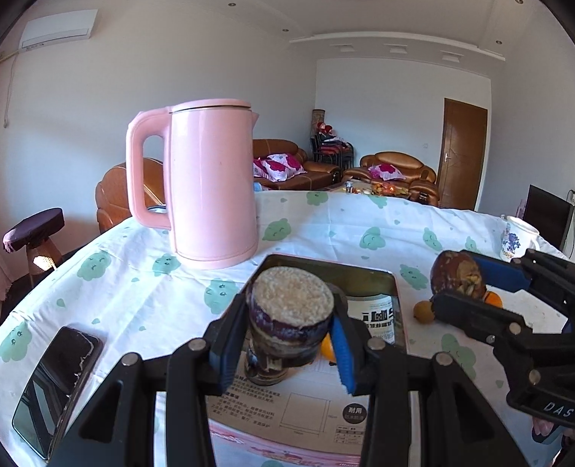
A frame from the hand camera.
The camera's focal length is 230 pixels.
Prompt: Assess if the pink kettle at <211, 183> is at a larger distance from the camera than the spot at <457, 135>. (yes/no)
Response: no

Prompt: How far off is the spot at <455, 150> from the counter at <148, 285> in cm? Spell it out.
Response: four hundred sixty-three centimetres

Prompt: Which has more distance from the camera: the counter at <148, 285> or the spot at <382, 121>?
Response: the spot at <382, 121>

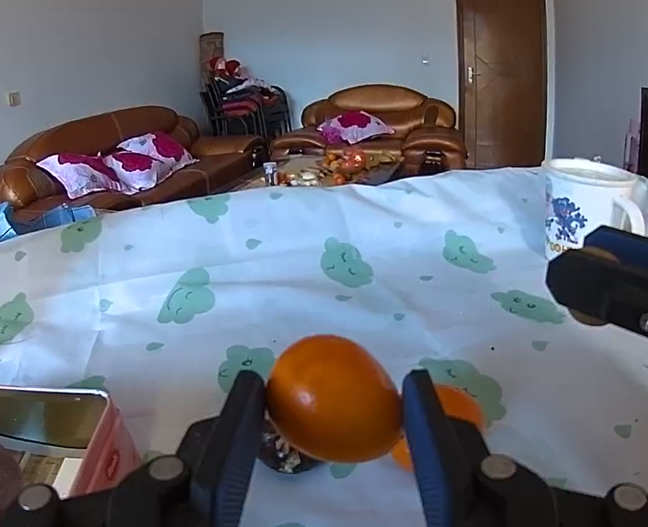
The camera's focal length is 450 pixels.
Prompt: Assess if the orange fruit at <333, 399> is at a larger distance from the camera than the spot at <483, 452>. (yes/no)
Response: yes

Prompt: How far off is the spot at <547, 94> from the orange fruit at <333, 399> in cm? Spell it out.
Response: four hundred fifty-six centimetres

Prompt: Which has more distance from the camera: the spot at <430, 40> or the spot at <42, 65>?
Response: the spot at <430, 40>

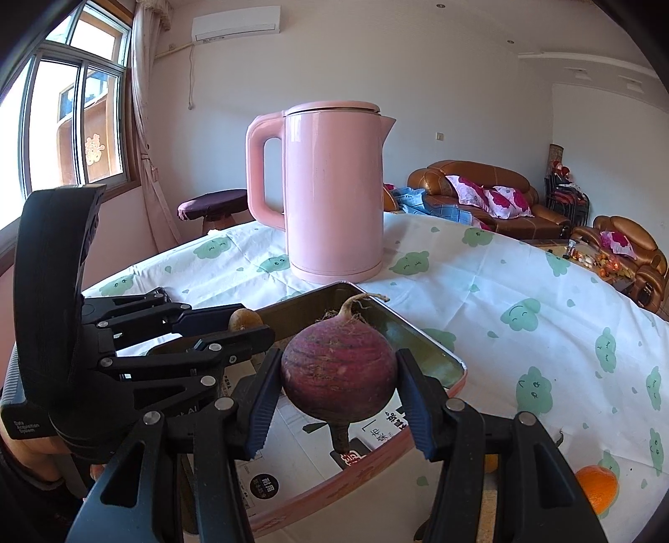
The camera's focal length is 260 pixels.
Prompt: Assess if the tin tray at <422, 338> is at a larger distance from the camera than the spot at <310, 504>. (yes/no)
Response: yes

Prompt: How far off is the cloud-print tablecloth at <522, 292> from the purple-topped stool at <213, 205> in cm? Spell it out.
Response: one hundred ninety centimetres

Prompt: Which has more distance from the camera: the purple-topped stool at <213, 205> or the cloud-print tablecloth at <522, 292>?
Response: the purple-topped stool

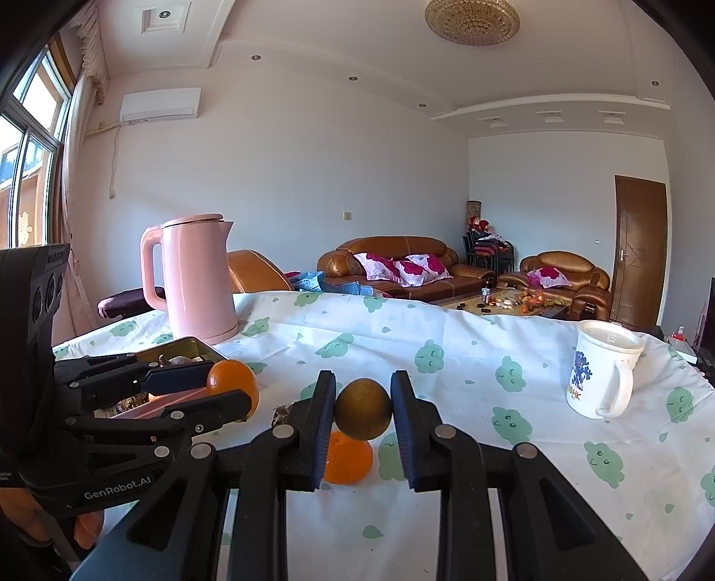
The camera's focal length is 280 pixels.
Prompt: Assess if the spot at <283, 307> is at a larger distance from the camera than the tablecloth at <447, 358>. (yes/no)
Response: yes

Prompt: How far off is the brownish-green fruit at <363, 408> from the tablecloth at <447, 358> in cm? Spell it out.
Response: thirty-one centimetres

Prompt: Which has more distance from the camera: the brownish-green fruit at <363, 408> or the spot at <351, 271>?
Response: the spot at <351, 271>

